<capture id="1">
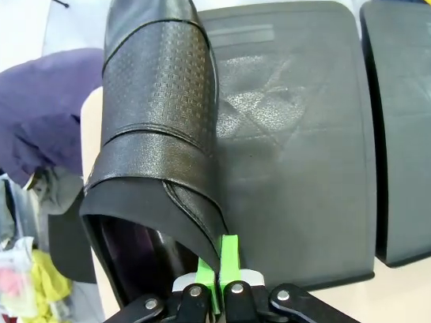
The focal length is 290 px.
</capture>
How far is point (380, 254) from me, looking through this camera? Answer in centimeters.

24.1

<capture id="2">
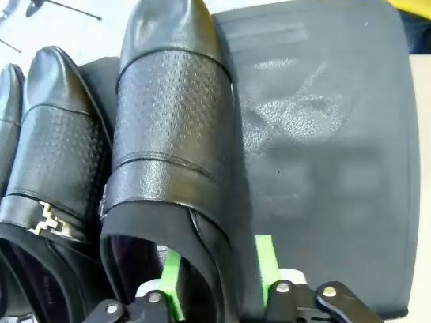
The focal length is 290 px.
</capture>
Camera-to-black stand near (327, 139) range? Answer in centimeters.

18.5

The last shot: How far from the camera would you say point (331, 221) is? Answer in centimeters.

18.9

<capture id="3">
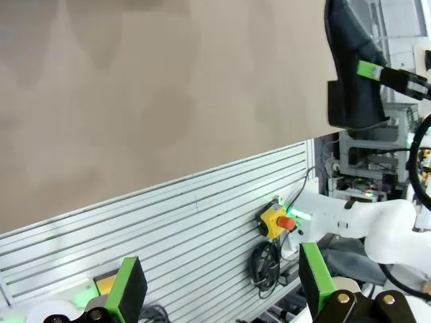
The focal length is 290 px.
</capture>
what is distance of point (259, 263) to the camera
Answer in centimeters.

83.1

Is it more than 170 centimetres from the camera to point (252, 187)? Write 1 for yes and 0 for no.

0

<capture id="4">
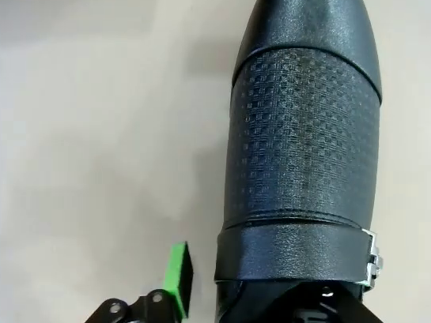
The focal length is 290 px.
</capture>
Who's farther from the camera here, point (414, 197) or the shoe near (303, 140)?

point (414, 197)

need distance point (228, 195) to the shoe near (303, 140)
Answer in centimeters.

3.8

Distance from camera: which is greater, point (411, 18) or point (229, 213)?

point (411, 18)

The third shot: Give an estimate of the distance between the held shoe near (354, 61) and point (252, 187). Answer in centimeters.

49.6

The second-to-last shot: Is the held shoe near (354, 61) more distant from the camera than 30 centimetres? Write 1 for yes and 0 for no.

1

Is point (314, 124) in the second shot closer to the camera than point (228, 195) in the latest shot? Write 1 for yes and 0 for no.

0

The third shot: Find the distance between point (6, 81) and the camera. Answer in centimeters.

29.3

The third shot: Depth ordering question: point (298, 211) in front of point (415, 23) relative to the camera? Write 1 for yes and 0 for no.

1

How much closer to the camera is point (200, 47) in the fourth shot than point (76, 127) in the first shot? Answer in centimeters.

47.6

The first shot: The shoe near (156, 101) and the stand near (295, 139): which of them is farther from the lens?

stand

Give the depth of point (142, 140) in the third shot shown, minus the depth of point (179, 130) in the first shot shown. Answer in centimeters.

29.6

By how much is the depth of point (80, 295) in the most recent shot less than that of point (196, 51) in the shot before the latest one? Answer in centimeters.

27.8

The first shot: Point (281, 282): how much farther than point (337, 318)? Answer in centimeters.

14.6

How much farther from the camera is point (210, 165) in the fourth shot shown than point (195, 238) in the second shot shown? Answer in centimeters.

5.2

